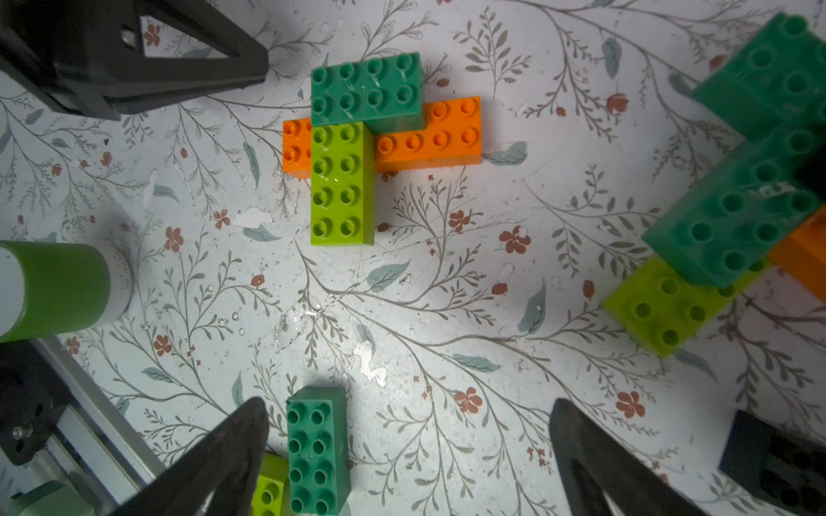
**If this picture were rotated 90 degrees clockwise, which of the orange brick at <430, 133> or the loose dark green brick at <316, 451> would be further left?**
the loose dark green brick

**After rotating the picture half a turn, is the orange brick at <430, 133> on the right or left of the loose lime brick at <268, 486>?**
left

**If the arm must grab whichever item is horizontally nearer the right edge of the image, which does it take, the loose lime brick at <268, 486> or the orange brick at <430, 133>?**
the orange brick

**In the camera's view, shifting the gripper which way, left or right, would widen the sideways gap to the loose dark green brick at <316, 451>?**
right

